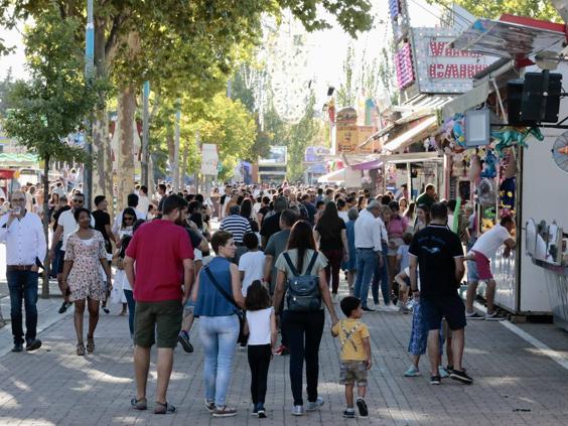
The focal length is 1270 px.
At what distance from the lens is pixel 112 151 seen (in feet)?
117

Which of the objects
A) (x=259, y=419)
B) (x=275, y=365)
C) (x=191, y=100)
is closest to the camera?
(x=259, y=419)

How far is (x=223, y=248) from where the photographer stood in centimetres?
1046

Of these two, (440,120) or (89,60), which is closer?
(440,120)

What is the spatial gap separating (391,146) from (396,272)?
15983 mm

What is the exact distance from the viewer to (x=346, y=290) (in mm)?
23185

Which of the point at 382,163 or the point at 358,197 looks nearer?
the point at 358,197

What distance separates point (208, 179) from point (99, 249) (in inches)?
2123

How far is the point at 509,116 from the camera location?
14166 mm

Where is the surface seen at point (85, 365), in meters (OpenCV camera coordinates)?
(-2.04, 1.56, 13.02)

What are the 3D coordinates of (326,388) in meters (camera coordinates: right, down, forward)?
(0.39, 1.60, 11.59)

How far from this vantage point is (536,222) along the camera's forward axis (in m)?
17.1

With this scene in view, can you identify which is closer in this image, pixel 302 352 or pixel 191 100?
pixel 302 352

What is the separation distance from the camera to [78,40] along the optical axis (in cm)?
2882

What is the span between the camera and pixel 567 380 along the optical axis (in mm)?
12181

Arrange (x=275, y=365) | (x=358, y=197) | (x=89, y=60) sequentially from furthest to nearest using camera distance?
(x=358, y=197), (x=89, y=60), (x=275, y=365)

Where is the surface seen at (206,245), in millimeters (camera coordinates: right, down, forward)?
(-840, 351, 13854)

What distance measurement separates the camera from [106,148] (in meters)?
30.7

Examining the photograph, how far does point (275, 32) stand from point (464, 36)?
39.4 meters

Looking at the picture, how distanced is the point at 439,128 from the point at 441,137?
79 cm

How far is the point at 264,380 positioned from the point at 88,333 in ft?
15.6

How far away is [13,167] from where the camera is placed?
241 feet

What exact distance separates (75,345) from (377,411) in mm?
5300
